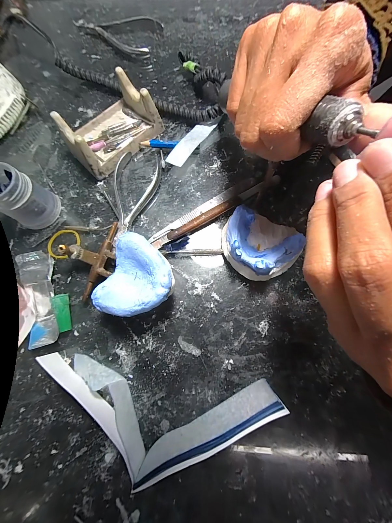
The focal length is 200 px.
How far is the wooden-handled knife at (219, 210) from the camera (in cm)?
20.2
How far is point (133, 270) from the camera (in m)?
0.145
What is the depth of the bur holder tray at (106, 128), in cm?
21.4
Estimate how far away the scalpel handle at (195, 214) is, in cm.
20.5
